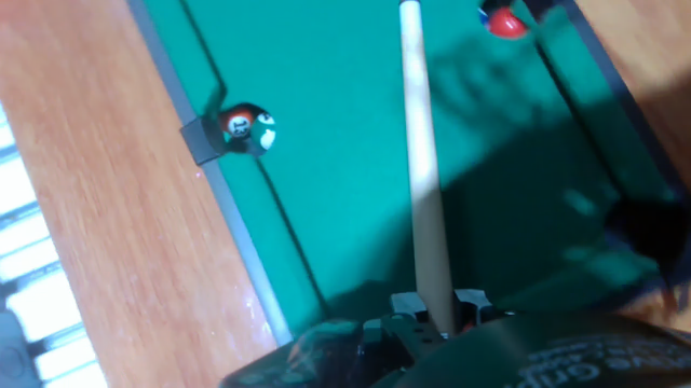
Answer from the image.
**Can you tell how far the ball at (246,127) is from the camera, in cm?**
About 31.1 centimeters.

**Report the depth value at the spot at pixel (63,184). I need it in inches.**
That's 13.1 inches.

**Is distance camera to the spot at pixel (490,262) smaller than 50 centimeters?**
Yes.

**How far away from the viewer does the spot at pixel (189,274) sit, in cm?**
Looks like 32.4 centimeters.

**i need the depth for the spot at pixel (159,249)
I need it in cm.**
The spot at pixel (159,249) sits about 32.7 centimeters away.

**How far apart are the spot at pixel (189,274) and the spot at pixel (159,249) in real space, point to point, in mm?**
The distance is about 27 millimeters.

